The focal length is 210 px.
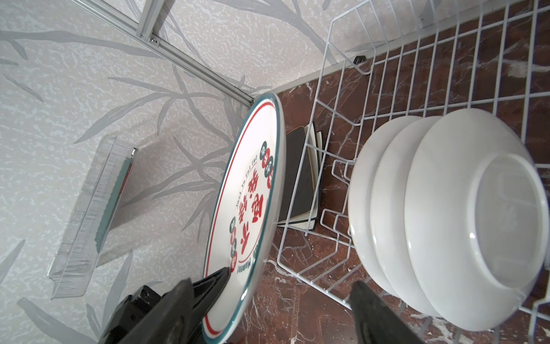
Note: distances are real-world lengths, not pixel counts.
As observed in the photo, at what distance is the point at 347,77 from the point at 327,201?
281 millimetres

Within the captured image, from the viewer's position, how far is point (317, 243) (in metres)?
0.44

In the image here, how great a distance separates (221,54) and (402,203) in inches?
25.30

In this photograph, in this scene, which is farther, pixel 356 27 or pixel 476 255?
pixel 356 27

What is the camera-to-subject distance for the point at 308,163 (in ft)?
1.52

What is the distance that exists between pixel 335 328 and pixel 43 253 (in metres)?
0.70

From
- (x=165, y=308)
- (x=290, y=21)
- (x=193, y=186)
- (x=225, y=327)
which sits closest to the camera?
(x=165, y=308)

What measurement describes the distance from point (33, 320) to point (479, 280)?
2.824ft

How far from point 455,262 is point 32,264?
2.661ft

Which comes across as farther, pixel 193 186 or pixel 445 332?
pixel 193 186

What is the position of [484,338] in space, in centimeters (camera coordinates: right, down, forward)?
(24.5, 18.2, 25.2)

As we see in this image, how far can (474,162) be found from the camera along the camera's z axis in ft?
0.59

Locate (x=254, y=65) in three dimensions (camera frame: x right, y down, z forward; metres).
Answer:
(-0.067, -0.313, 0.652)

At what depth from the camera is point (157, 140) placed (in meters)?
0.65

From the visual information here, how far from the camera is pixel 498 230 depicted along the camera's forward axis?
0.600 feet

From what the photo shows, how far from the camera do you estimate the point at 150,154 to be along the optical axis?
25.23 inches

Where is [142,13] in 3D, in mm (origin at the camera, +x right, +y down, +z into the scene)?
(-328, -364, 497)

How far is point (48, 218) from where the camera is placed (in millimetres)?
497

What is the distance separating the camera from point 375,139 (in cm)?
23.0

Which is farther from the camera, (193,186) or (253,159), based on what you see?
(193,186)

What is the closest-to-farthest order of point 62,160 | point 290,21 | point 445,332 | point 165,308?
point 165,308, point 445,332, point 290,21, point 62,160

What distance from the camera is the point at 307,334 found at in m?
0.41

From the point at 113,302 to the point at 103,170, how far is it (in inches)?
14.75
